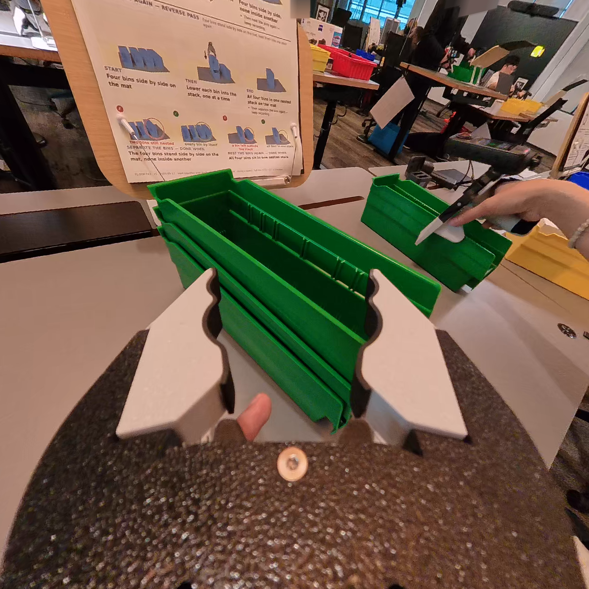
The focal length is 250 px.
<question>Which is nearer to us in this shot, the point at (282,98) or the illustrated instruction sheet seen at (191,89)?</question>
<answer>The illustrated instruction sheet seen at (191,89).</answer>
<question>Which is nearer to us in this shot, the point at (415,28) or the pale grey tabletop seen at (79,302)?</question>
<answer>The pale grey tabletop seen at (79,302).</answer>
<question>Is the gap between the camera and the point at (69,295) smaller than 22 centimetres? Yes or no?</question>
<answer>No.</answer>
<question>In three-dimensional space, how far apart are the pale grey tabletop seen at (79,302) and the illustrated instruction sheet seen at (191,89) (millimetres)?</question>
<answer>Approximately 318 millimetres.</answer>
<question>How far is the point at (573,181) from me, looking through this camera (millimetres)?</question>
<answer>Approximately 1110 millimetres.</answer>
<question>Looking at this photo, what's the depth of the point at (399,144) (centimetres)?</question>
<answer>Approximately 304.5 centimetres.</answer>
